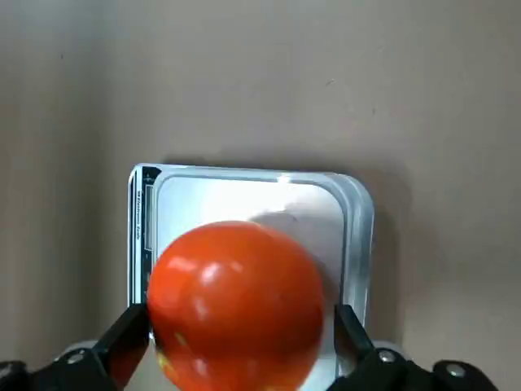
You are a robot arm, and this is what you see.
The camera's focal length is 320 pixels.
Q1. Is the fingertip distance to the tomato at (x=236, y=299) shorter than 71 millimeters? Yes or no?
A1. Yes

